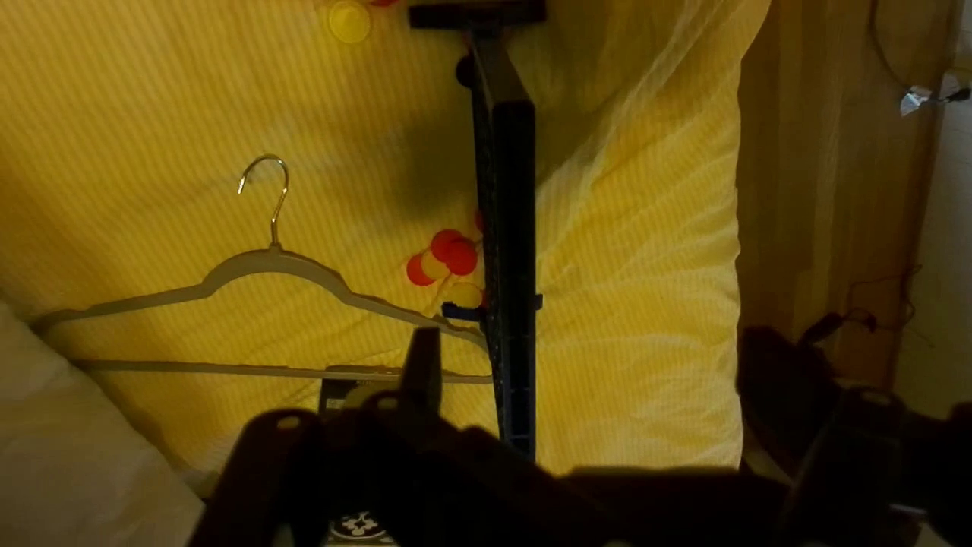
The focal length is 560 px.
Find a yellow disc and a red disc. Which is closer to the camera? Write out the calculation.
Yellow disc: pixel (345, 23), depth ≈ 39.7 cm
Red disc: pixel (416, 276), depth ≈ 51.6 cm
Comparison: 39.7 < 51.6
Answer: yellow disc
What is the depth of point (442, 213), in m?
0.490
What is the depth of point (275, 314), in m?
0.512
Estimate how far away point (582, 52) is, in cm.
40.8
